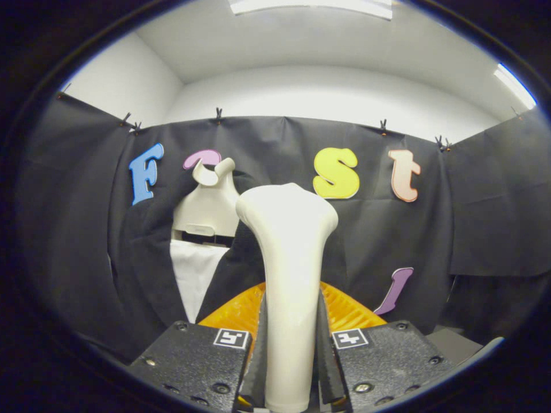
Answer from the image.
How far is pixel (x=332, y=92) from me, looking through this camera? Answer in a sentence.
I'd estimate 80.2cm.
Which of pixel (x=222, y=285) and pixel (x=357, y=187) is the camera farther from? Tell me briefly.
Farther: pixel (x=357, y=187)
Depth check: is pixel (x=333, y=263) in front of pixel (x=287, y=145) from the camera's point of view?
Yes
